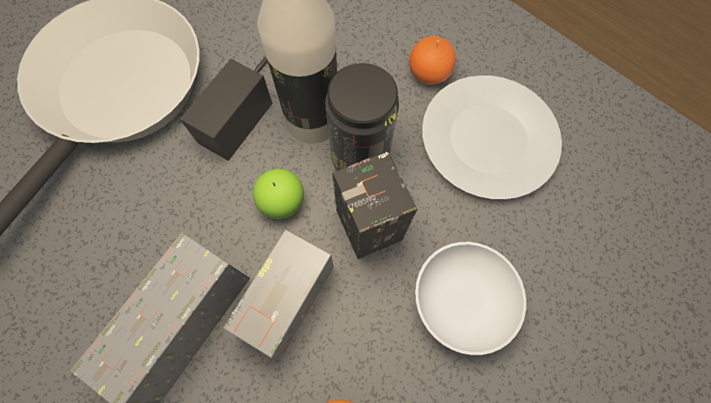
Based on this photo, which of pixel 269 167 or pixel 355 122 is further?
pixel 269 167

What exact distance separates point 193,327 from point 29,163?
0.35 m

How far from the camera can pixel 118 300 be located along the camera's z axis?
49.1 cm

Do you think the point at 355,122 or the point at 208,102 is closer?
the point at 355,122

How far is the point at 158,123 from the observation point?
0.53m

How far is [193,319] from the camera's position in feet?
1.34

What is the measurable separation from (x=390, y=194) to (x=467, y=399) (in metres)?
0.25

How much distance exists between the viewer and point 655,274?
1.667ft

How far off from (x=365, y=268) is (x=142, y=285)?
247 millimetres

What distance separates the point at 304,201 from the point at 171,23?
1.106 ft

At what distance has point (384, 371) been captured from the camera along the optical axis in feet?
1.53

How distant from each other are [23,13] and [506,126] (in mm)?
756

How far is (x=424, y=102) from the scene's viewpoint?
58.8 cm

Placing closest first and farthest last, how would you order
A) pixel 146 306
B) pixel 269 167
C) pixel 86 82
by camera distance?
pixel 146 306
pixel 269 167
pixel 86 82

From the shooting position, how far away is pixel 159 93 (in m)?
0.58

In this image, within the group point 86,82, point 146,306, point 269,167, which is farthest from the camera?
point 86,82

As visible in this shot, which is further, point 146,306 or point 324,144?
point 324,144

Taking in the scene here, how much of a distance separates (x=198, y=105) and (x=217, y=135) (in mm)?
49

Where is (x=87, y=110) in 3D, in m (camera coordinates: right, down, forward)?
(-0.377, -0.128, 0.573)

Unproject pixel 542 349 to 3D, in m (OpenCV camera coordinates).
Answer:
(0.219, 0.174, 0.477)

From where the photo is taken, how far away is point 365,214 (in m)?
0.40

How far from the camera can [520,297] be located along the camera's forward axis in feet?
1.51

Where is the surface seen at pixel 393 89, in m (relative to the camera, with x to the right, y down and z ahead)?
(0.039, -0.115, 0.417)
